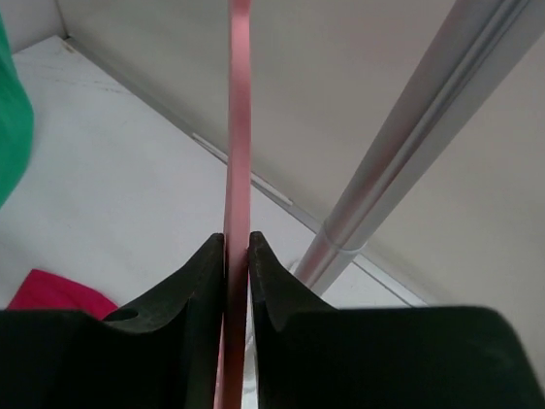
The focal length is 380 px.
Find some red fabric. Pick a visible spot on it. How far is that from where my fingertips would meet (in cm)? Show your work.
Where the fingertips would meet: pixel (237, 241), depth ≈ 14.9 cm
Red fabric: pixel (43, 289), depth ≈ 54.4 cm
Forward = object depth − fingertip depth = 54.4 − 14.9 = 39.5 cm
Right of the fingertips ≈ -29.3 cm
Down from the fingertips ≈ 12.2 cm
Distance = √(forward² + right² + down²) = √(39.5² + (-29.3)² + 12.2²) = 50.7 cm
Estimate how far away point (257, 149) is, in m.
0.69
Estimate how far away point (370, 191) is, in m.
0.14
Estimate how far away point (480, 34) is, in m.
0.09
